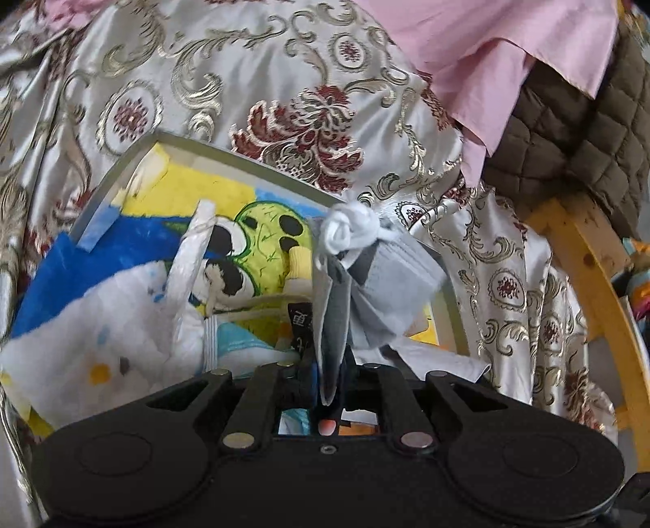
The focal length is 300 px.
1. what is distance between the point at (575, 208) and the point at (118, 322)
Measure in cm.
73.8 cm
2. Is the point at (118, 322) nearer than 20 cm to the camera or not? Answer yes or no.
Yes
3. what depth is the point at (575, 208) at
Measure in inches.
18.6 in
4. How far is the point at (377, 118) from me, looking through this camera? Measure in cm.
34.1 cm
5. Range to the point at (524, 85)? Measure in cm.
44.6 cm
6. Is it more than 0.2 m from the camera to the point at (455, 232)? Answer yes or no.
Yes
